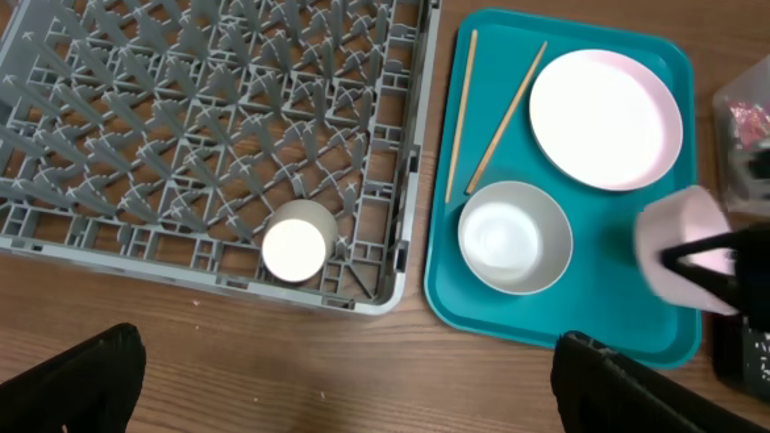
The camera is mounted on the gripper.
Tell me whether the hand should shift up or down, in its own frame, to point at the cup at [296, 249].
down
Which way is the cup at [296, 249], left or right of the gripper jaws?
left
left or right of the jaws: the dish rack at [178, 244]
left
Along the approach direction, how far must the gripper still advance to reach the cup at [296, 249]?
approximately 24.5 cm
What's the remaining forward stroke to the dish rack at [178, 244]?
approximately 33.1 cm
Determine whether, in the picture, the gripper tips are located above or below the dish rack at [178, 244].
below
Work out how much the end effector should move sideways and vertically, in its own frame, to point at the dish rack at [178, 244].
left: 19.1 cm; down: 18.3 cm
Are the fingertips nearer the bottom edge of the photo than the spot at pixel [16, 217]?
yes
